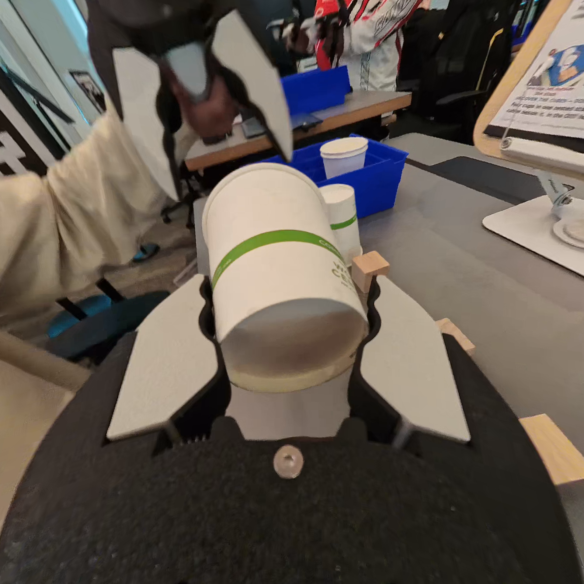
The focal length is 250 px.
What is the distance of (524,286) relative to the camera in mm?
313

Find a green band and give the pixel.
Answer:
(278, 236)

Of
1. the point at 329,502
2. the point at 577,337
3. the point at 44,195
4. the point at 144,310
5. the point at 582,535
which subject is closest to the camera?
the point at 329,502

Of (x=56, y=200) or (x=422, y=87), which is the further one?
(x=422, y=87)

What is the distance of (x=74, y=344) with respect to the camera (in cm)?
44.0

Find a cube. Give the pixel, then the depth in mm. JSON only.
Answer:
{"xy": [368, 269], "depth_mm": 335}

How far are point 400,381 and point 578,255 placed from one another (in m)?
0.443

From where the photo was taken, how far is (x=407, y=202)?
20.12 inches

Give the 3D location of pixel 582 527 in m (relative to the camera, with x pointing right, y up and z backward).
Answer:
(0.199, -0.162, -0.168)

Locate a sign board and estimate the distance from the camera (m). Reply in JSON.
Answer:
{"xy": [537, 79], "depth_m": 0.297}

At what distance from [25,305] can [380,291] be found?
465 millimetres

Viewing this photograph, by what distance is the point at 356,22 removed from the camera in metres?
0.938

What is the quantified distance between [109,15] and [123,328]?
0.424 m

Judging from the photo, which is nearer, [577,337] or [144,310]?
[577,337]

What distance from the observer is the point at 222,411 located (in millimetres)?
76

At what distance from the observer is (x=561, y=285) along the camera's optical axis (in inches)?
12.03

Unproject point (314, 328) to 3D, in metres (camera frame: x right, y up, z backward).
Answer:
(0.009, -0.014, -0.097)

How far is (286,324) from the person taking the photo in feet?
0.302

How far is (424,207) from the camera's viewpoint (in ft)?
1.591

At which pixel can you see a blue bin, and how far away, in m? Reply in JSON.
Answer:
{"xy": [379, 186], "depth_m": 0.456}

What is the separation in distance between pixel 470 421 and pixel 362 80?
4.764 feet
